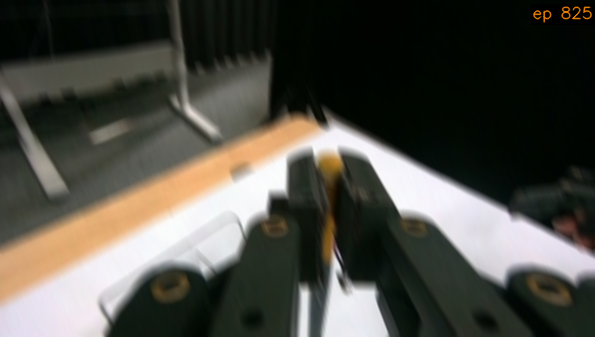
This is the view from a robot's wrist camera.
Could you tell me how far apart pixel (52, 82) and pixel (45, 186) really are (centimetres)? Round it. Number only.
47
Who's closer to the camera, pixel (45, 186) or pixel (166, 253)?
pixel (166, 253)
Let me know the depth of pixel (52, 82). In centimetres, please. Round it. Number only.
132
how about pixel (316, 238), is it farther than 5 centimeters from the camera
yes
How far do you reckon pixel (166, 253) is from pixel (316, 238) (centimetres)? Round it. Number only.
35
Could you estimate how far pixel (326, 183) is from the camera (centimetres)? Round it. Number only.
9
